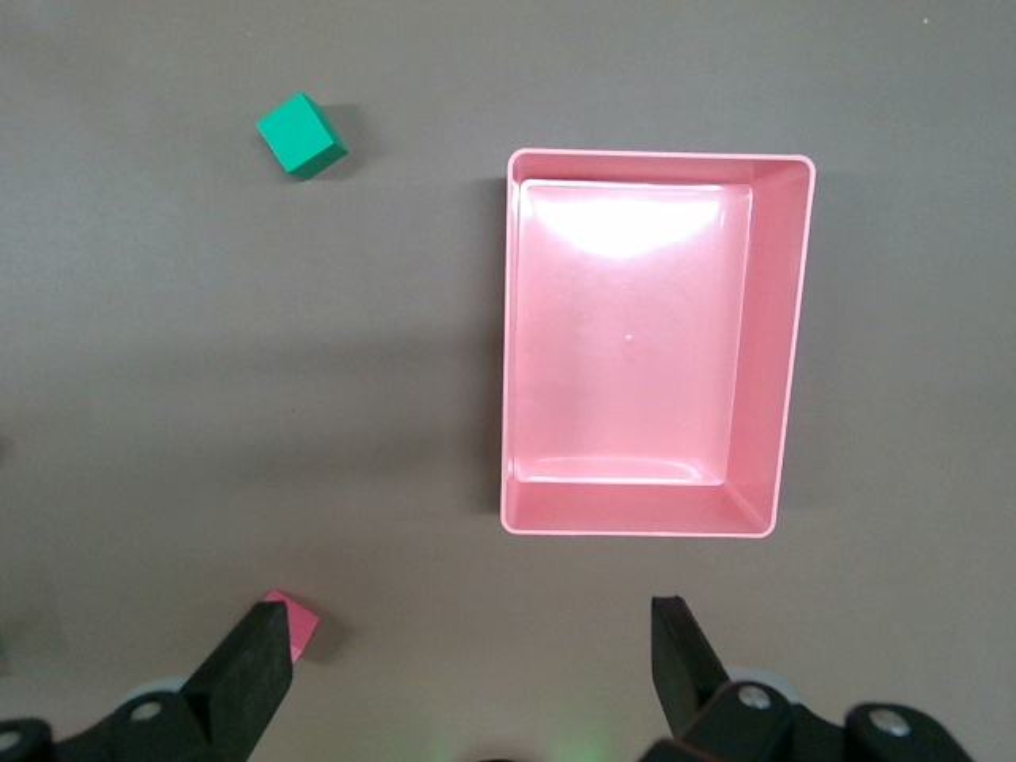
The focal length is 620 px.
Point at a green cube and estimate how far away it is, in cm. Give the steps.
Pixel: (297, 130)
Opposite edges: (276, 154), (327, 119)
Size in the image = sqrt((327 - 276)^2 + (154 - 119)^2) = 62 px
True size ≈ 5.2 cm
Distance = focal length * true size / size in the image = 620 * 5.2 / 62 = 52.0 cm
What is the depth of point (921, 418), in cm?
61.7
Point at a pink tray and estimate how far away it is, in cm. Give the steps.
Pixel: (658, 262)
Opposite edges: (652, 534), (661, 155)
Size in the image = sqrt((661 - 652)^2 + (534 - 155)^2) = 379 px
True size ≈ 32.5 cm
Distance = focal length * true size / size in the image = 620 * 32.5 / 379 = 53.2 cm
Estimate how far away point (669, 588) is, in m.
0.659
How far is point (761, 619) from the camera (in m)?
0.667
